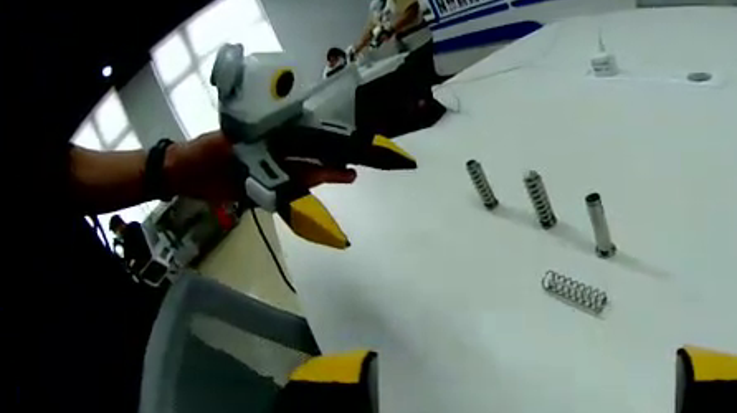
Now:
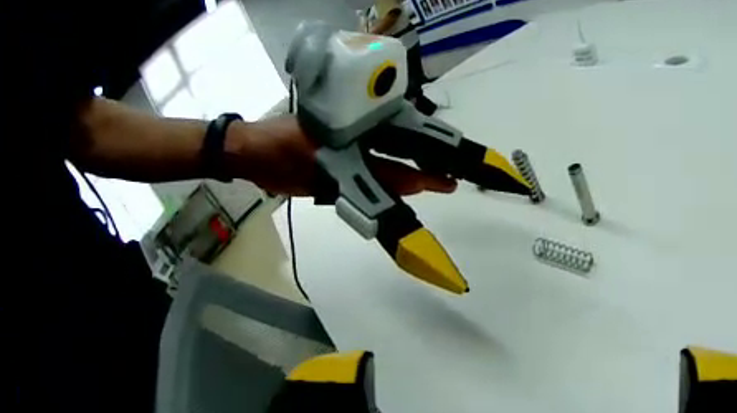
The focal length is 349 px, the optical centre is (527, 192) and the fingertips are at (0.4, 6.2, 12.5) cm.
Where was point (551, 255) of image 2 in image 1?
[561, 289]
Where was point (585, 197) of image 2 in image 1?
[602, 229]
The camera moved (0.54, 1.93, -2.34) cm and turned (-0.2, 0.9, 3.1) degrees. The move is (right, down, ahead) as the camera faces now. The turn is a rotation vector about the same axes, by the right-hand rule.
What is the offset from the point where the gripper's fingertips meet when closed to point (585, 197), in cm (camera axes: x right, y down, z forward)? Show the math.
Match in image 1: (602, 229)
Lens distortion: small
Without the rotation = (602, 229) rotated by (0.2, -0.9, -3.1) degrees = (598, 224)
Parallax in y = 224 - 197 = 27 px
Pixels from centre = 224 - 192 = 32 px
Depth = (focal length × move down - pixels from centre × move ahead) / parallax = (349 × 1.93 - 32 × (-2.34)) / 27 = (673.57 - (-74.88)) / 27 = 748.45 / 27 = 27.7 cm
Right of the camera = (x - centre x) × depth / focal length = (585 - 527) × 27.7 / 349 = 4.6 cm
Down from the camera = (y - centre y) × depth / focal length = (197 - 192) × 27.7 / 349 = 0.4 cm
From the fingertips = (right, down, depth) - fingertips = (4.6, 0.4, 27.7) - (0.4, 6.2, 12.5) = (4.2, -5.8, 15.2) cm
Would the fingertips close on that exact spot? no
